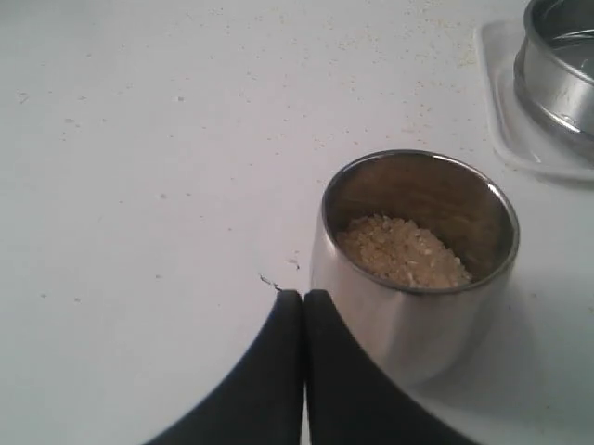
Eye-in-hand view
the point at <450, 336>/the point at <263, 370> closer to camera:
the point at <263, 370>
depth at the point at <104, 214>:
26 centimetres
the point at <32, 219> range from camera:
26 centimetres
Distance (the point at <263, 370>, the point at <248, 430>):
2 centimetres
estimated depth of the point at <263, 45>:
40 centimetres
